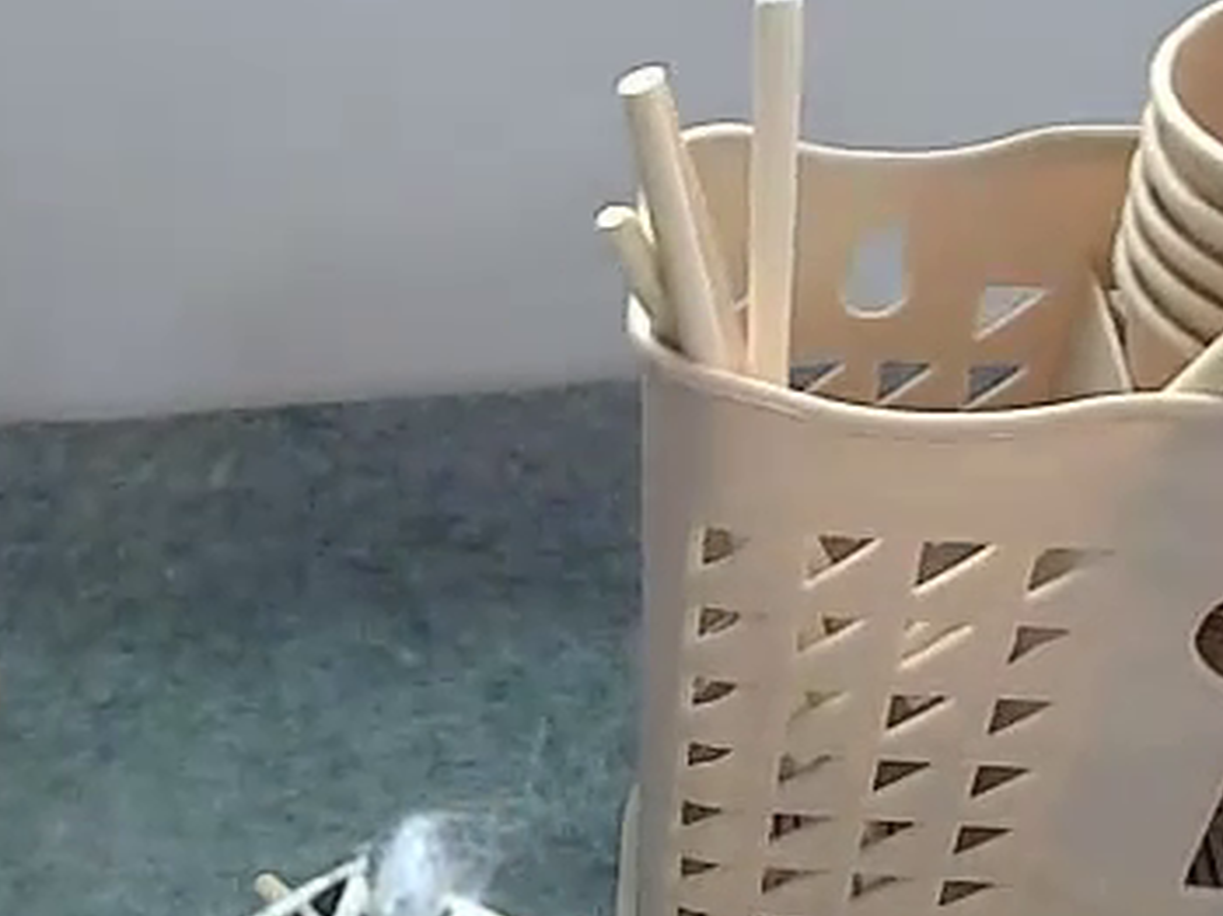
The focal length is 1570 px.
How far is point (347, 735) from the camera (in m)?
0.38
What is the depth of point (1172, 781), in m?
0.25
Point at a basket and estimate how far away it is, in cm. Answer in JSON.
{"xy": [938, 732], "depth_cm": 25.1}
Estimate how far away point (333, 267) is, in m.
0.46
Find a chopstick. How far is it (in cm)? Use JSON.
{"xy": [658, 148], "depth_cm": 19.5}
